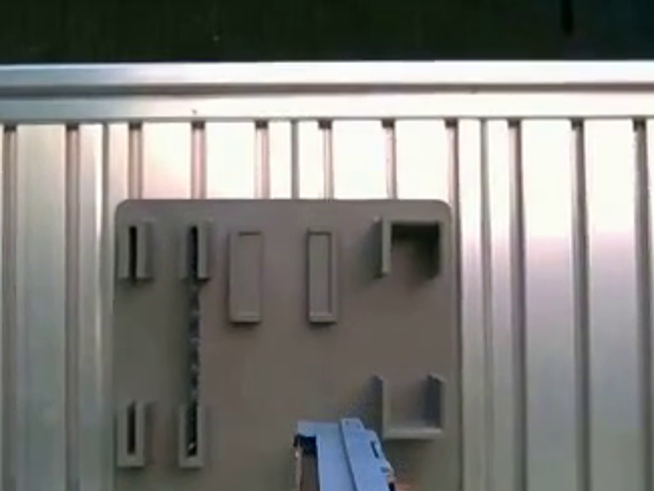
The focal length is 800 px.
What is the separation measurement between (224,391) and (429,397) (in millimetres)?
123

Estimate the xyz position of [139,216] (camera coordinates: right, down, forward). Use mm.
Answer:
(-114, -18, 484)

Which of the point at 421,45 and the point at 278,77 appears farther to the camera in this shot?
the point at 421,45

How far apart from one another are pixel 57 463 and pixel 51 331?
0.269 ft

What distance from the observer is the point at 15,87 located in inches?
19.51

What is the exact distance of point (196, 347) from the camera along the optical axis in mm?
478

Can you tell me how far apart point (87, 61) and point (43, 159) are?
2.871ft

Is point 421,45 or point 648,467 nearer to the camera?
point 648,467

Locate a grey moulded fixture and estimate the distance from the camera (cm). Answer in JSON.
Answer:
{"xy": [288, 359], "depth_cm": 48.2}

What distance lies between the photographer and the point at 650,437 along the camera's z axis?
1.634 feet

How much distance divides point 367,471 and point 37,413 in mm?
338

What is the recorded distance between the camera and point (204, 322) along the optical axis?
1.580ft

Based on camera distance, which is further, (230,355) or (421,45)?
(421,45)

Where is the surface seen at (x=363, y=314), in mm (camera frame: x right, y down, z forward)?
(22, 42, 485)

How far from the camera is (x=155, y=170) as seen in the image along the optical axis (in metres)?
0.496

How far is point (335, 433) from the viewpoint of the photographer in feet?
0.815

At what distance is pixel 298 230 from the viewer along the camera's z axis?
1.598 feet

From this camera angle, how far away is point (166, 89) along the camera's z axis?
50.0 centimetres
